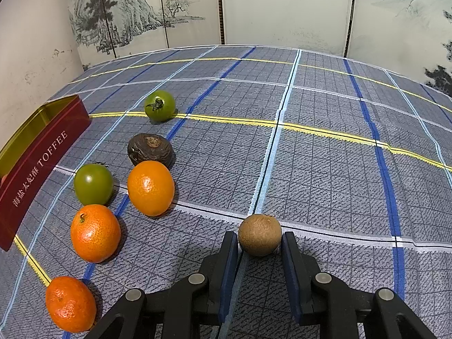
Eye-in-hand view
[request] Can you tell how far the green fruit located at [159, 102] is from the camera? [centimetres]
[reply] ~19.7 centimetres
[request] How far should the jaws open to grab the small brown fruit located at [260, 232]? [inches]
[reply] ~0.9 inches
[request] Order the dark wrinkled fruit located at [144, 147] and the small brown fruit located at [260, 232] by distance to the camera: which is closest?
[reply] the small brown fruit
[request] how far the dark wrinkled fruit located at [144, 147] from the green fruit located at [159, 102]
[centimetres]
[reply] ~7.8 centimetres
